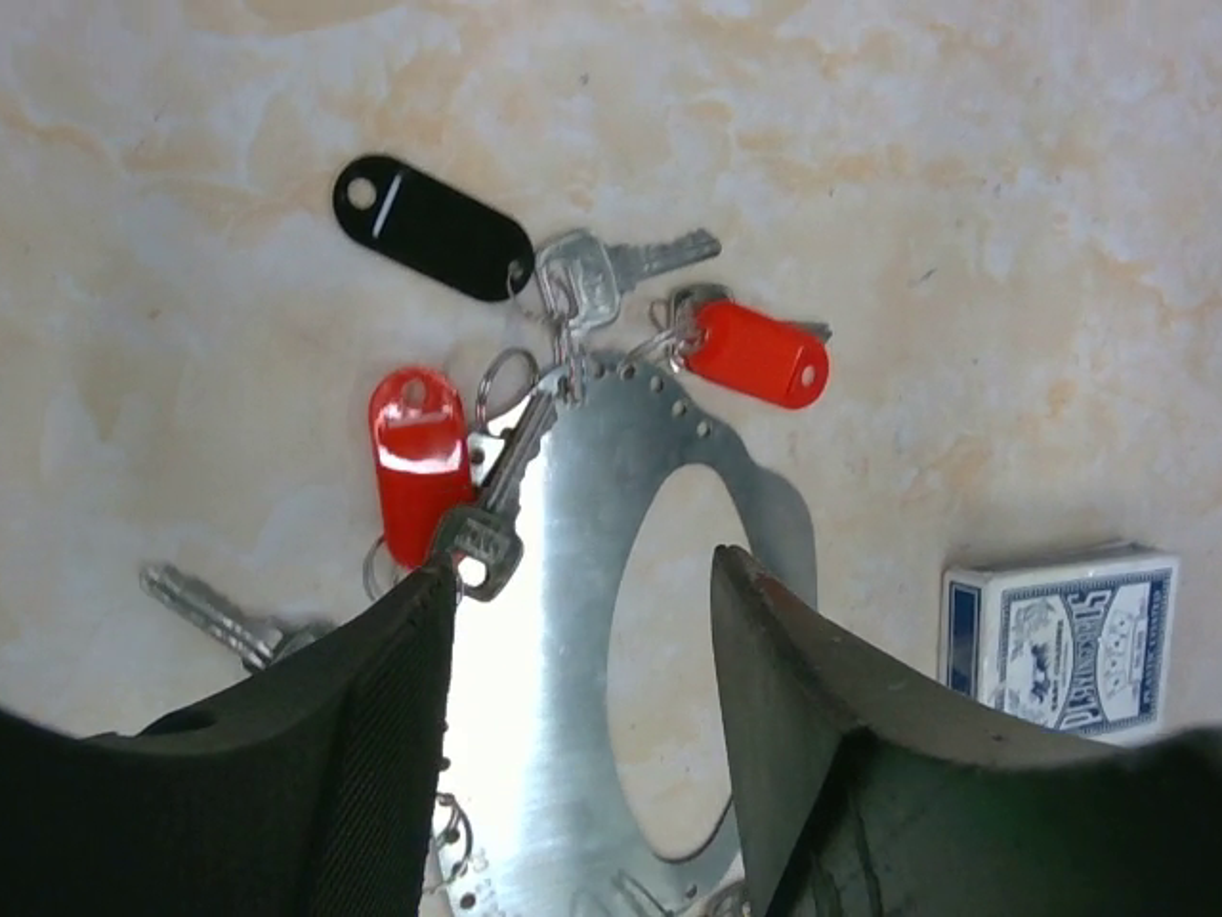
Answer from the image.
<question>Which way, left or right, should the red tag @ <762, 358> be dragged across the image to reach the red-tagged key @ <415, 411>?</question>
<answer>left</answer>
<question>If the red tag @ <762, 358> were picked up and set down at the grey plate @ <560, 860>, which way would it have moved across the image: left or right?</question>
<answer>left</answer>
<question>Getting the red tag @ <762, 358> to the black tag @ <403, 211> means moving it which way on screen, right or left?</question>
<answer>left</answer>
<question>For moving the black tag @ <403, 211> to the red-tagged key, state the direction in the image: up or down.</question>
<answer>down</answer>
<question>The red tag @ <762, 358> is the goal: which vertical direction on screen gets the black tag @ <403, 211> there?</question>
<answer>down</answer>
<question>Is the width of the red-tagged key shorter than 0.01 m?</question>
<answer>Nope.</answer>
